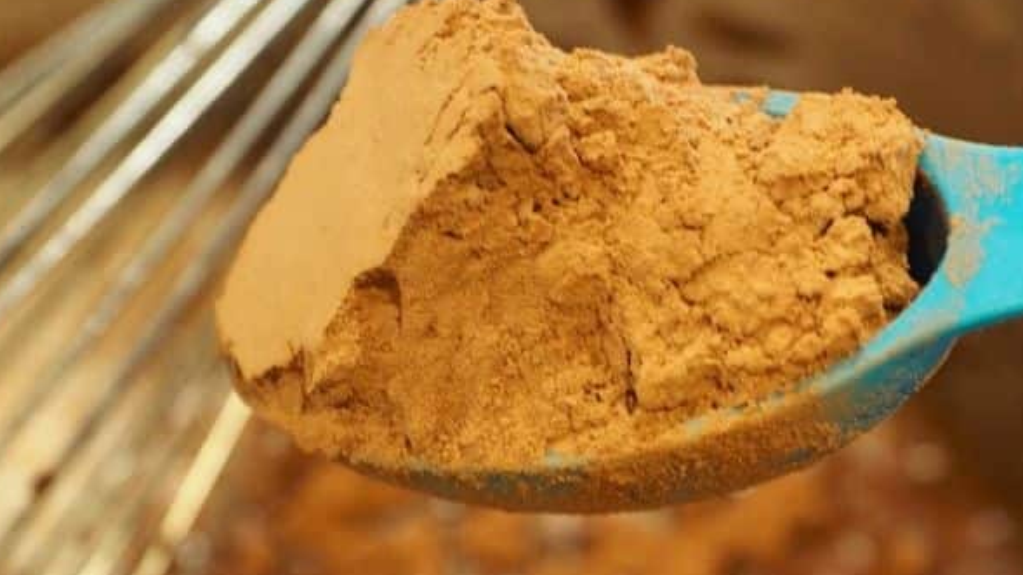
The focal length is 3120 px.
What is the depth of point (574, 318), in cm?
23.5
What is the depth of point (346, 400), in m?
0.236
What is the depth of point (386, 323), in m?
0.233
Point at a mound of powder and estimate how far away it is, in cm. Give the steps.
Pixel: (556, 247)
Endpoints: (223, 294), (907, 202)
Size in pixels = sqrt((907 - 223)**2 + (294 - 202)**2) = 690 px
Physical size ~ 5.2 cm
Distance from the camera = focal length * physical size / size in pixels = 3120 * 5.2 / 690 = 23.5 cm
